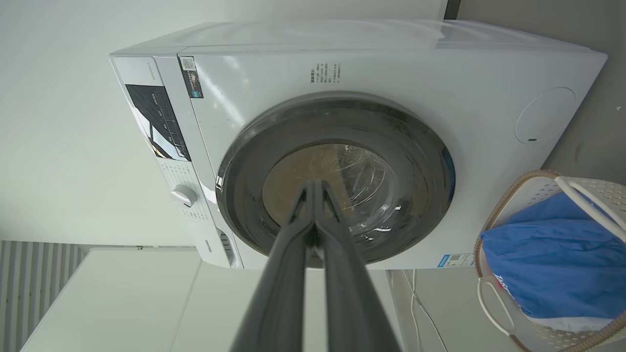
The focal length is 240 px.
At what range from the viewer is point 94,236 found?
1.496 meters

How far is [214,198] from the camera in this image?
0.546m

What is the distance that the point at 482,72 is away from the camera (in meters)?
0.378

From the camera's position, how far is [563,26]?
46.5 cm

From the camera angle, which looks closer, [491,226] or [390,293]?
[491,226]

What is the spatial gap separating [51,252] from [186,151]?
6.031 feet

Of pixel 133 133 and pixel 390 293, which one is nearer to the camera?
pixel 133 133

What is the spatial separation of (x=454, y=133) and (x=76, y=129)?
1.428 metres

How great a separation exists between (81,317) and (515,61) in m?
1.932

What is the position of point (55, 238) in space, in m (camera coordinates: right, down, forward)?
(-1.653, 0.426, 1.502)

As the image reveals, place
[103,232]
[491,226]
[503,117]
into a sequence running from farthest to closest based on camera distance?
[103,232]
[491,226]
[503,117]

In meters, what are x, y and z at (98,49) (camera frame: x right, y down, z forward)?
(-0.773, -0.454, 0.854)

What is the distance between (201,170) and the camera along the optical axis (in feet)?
1.638

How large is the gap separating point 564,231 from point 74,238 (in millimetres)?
2251

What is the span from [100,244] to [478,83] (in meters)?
2.122

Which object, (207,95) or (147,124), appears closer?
(207,95)

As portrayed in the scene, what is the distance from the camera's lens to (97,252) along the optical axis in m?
1.533

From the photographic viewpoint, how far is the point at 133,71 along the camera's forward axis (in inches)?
15.27

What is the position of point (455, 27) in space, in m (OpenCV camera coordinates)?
(0.365, -0.366, 0.593)

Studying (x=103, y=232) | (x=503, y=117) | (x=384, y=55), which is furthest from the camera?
(x=103, y=232)

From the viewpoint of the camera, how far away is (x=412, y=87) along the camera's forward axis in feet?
1.283

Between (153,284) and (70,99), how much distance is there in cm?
100.5

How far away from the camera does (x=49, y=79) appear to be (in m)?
0.902
